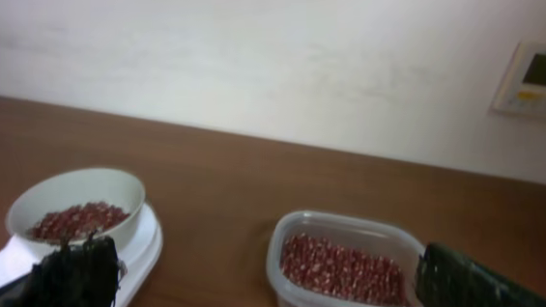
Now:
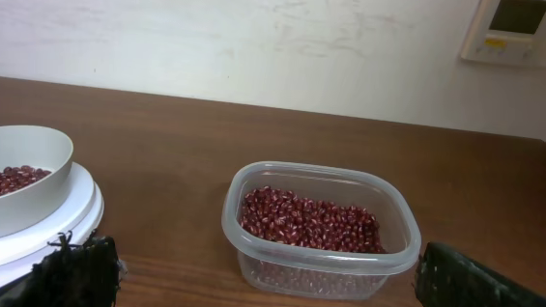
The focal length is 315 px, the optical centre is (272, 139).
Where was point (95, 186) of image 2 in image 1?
[156, 224]
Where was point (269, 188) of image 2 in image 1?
[306, 236]
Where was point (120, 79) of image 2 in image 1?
[170, 114]
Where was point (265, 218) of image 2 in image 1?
[302, 266]
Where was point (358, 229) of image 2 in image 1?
[385, 279]
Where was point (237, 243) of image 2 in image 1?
[278, 289]
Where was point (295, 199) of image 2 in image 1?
[328, 247]
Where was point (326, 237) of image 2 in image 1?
[355, 285]
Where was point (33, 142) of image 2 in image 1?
[109, 183]
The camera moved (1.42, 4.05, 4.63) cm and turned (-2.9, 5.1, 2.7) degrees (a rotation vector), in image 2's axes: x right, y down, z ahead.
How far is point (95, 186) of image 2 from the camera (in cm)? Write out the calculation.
Match in image 1: (156, 224)
Lens distortion: small
With the camera's turn undone = (156, 224) rotated by (2.9, -5.1, -2.7) degrees = (129, 216)
Disparity in x = 129 - 95 = 34 px
Pixels from centre = 129 - 272 = -143 px
Depth = (focal length · move right - pixels from centre · move ahead) / disparity = (315 · 1.42 - (-143) · 4.63) / 34 = (447.3 - (-662.09)) / 34 = 1109.39 / 34 = 32.6 cm
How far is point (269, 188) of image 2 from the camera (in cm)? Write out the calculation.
Match in image 1: (306, 236)
Lens distortion: small
With the camera's turn undone = (306, 236) rotated by (2.9, -5.1, -2.7) degrees = (282, 217)
Disparity in y = 217 - 188 = 29 px
Pixels from centre = 217 - 139 = 78 px
Depth = (focal length · move down - pixels from centre · move ahead) / disparity = (315 · 4.05 - 78 · 4.63) / 29 = (1275.75 - 361.14) / 29 = 914.61 / 29 = 31.5 cm
